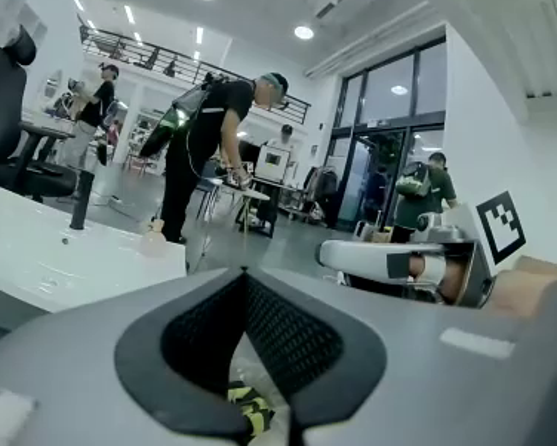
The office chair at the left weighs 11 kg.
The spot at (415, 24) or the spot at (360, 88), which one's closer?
the spot at (415, 24)

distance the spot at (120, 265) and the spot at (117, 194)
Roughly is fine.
about 2.6 meters

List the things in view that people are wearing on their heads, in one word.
Caps

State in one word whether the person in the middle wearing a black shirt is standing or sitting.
Standing

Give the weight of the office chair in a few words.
It weighs 11 kg.

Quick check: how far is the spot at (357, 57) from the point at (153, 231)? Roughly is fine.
about 6.4 meters

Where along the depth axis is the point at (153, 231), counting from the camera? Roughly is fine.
about 0.6 meters

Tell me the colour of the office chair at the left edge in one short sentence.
The office chair is black.

